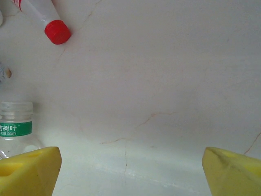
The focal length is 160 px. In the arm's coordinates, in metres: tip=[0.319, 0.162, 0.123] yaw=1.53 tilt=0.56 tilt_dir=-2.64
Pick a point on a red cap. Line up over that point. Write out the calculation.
Red cap: at (57, 32)
Spot straight below the gripper: (158, 126)
Offset right in the picture ≈ -0.132 m
Offset up in the picture ≈ 0.122 m
Picture right, in the arm's axes = (cos(yaw), sin(yaw)) = (cos(1.53), sin(1.53)) = (0.041, 0.999)
Picture up, in the arm's axes = (-sin(yaw), cos(yaw)) = (-0.999, 0.041)
Move = offset right × picture right + offset up × picture up = -0.132 × (0.041, 0.999) + 0.122 × (-0.999, 0.041) = (-0.127, -0.127) m
New position = tip + move = (0.319, 0.162) + (-0.127, -0.127) = (0.192, 0.035) m
Length of the move = √((-0.127)² + (-0.127)²) = 0.180 m
Lined up before the move (within 0.02 m)? 0.180 ≥ 0.02, so no
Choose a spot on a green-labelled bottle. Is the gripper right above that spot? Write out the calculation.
Green-labelled bottle: at (14, 130)
Spot straight below the gripper: (158, 126)
Offset right in the picture ≈ -0.191 m
Offset up in the picture ≈ -0.012 m
Picture right, in the arm's axes = (cos(yaw), sin(yaw)) = (cos(1.53), sin(1.53)) = (0.041, 0.999)
Picture up, in the arm's axes = (-sin(yaw), cos(yaw)) = (-0.999, 0.041)
Move = offset right × picture right + offset up × picture up = -0.191 × (0.041, 0.999) + (-0.012) × (-0.999, 0.041) = (0.004, -0.191) m
New position = tip + move = (0.319, 0.162) + (0.004, -0.191) = (0.323, -0.029) m
Length of the move = √(0.004² + (-0.191)²) = 0.191 m
Lined up (within 0.02 m)? 0.191 ≥ 0.02, so no
